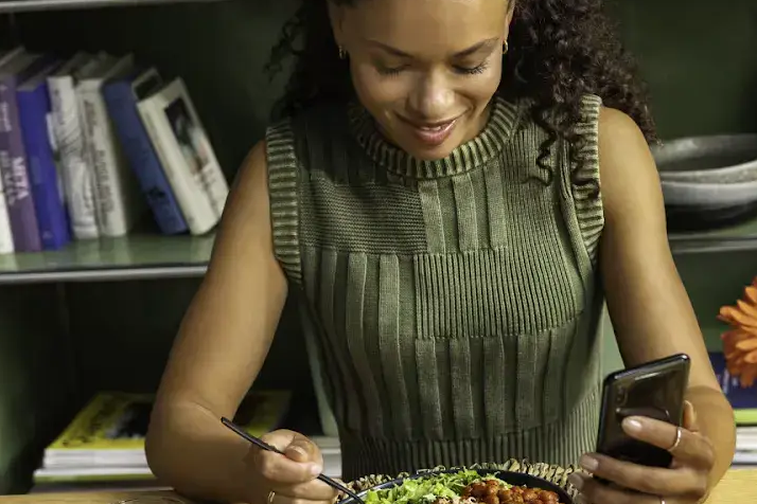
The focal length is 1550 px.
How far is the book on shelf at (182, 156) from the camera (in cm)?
229.7
